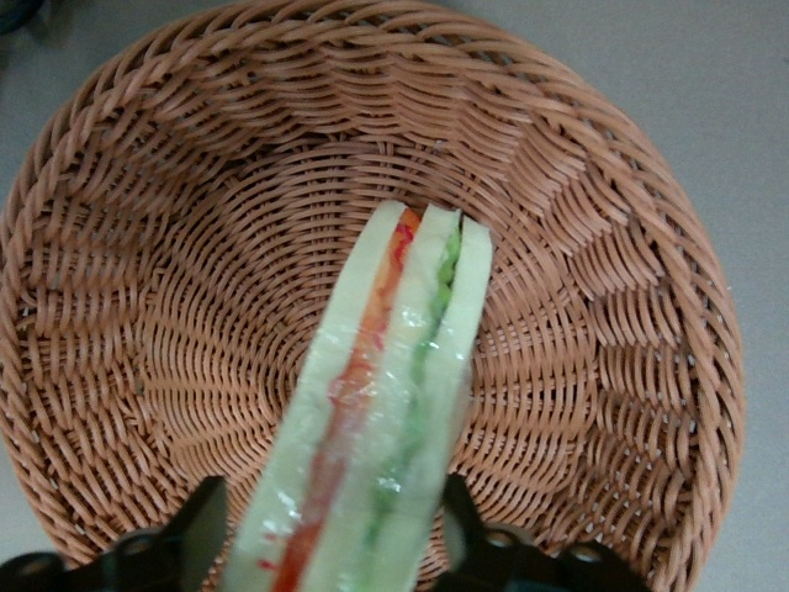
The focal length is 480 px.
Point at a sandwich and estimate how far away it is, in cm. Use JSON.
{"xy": [395, 371], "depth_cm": 15.1}
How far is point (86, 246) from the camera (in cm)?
20.1
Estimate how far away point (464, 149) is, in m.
0.184
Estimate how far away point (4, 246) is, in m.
0.186
